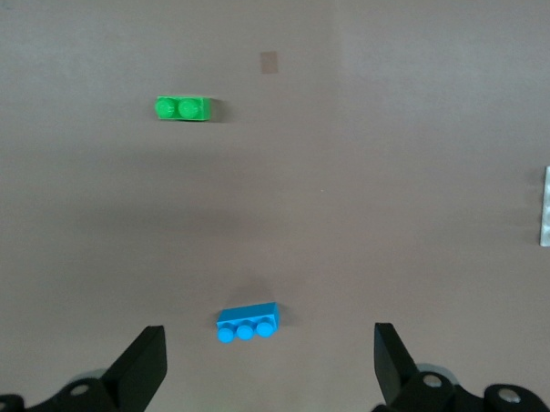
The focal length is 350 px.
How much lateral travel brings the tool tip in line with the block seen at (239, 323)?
left 76 mm
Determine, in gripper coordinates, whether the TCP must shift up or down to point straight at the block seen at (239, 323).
down
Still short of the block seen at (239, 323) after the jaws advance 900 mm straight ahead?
no
